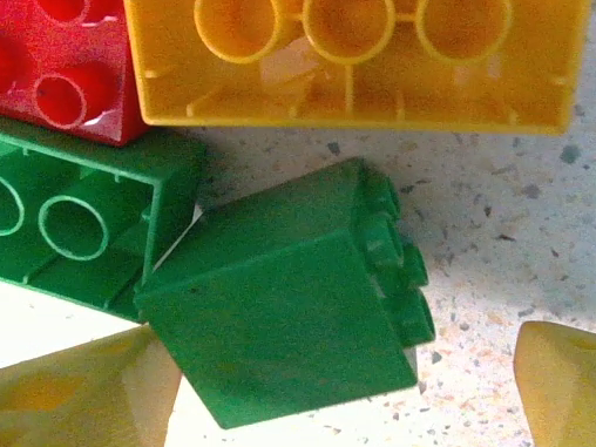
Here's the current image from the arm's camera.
Query: If you index the photo as a matrix with rows counted from the top, does the yellow-orange lego located at (429, 9) sit in a later row than the green lego located at (286, 306)?
1. yes 2. no
Result: 2
Query: In 'from the camera, the green lego located at (286, 306) is on the ___ of the yellow-orange lego located at (429, 9)', which option is incorrect, right or left?
1. left 2. right
Result: 2
Query: If you flipped this picture across its horizontal axis, on which side of the green lego located at (286, 306) would the yellow-orange lego located at (429, 9) be: left or right?
1. right 2. left
Result: 1
